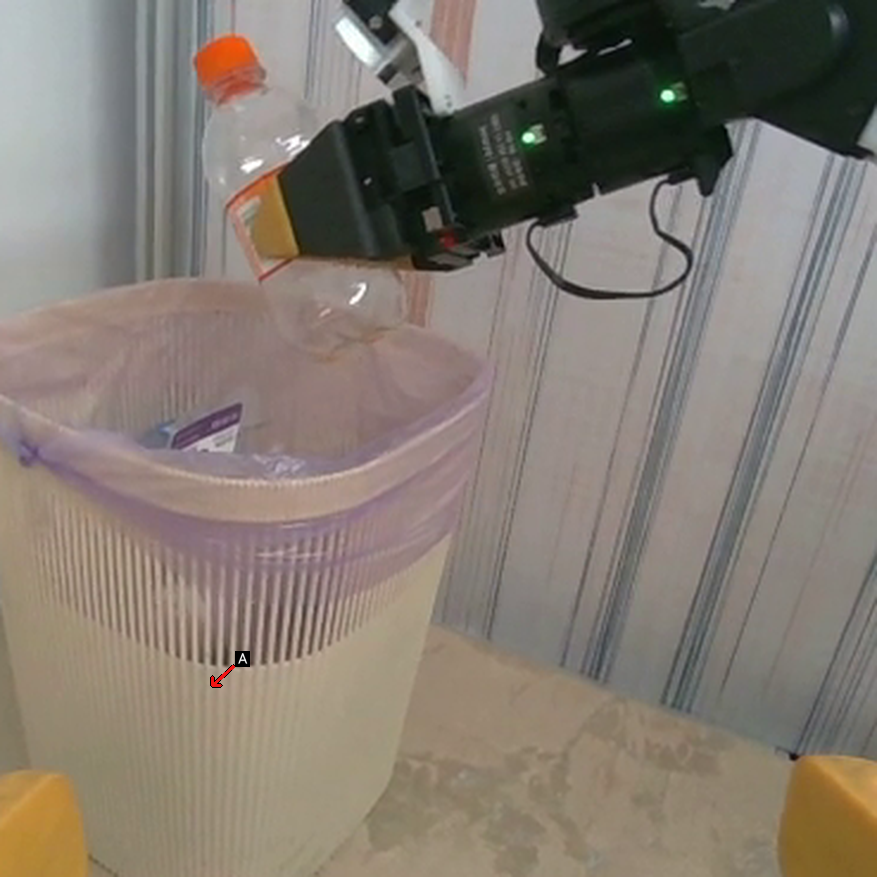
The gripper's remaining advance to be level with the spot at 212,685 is 27.4 centimeters.
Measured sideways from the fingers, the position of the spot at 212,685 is 9.8 centimeters left.
